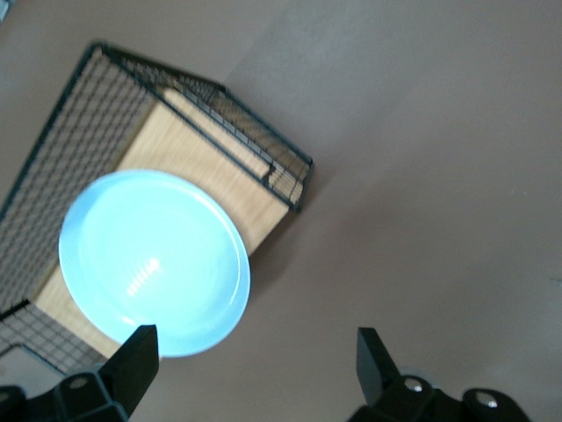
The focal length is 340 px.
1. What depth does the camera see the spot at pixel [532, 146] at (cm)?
40.8 cm
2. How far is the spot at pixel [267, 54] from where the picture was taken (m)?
0.418 m
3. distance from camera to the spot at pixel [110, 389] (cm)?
11.1 cm
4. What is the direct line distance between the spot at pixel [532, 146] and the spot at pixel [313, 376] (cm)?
44.6 cm
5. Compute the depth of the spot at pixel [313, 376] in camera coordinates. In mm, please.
539 mm
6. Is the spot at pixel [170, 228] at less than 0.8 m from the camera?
yes
